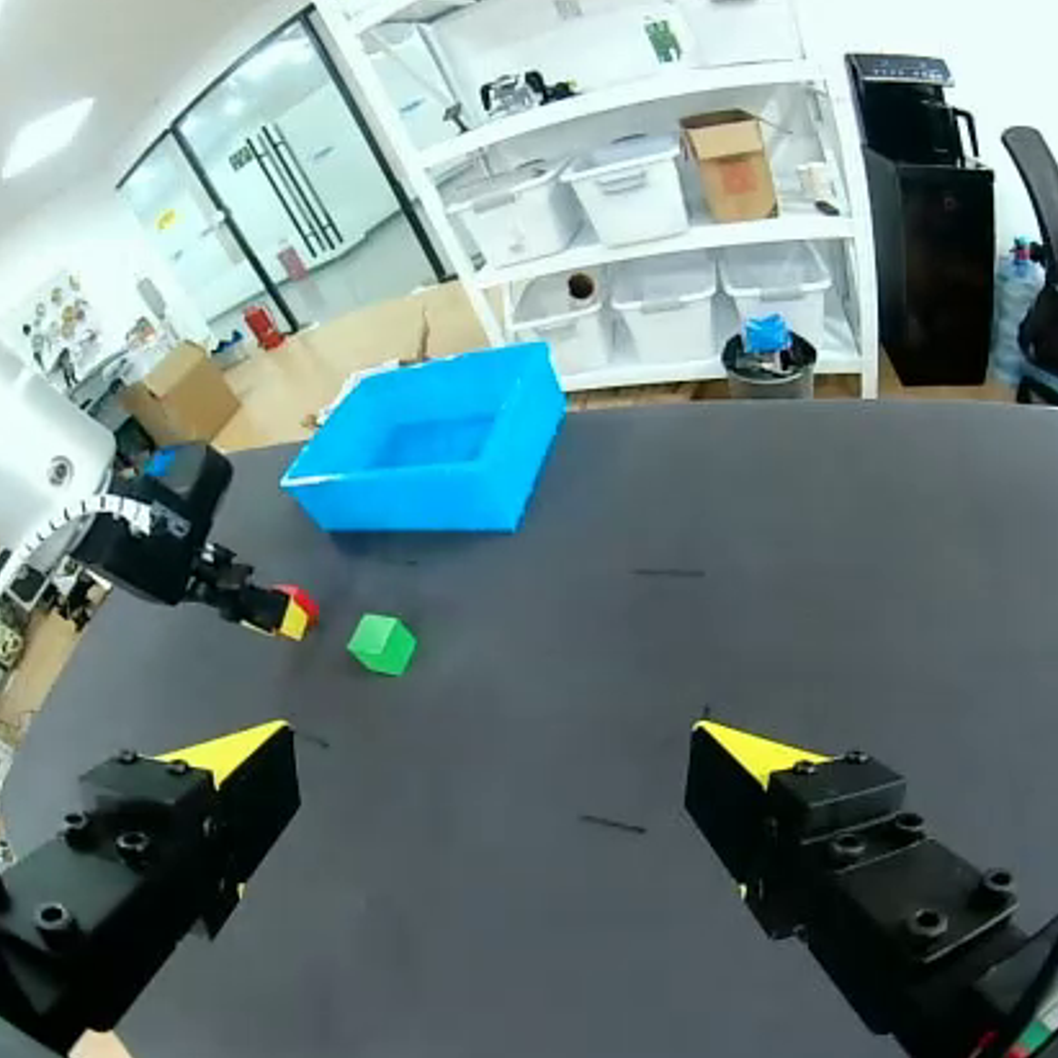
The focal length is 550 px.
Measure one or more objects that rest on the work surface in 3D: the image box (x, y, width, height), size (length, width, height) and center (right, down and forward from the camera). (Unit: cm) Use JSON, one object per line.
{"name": "green cube", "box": [348, 613, 69, 64], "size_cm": [3.4, 3.1, 2.8], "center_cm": [-9.9, 8.3, 35.9]}

